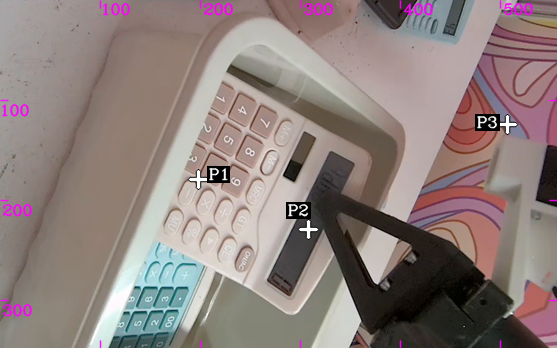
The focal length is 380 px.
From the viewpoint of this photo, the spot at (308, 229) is 28.5 centimetres away.
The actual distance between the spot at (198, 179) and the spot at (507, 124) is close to 74.9 centimetres.
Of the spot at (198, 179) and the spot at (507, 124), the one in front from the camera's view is the spot at (198, 179).
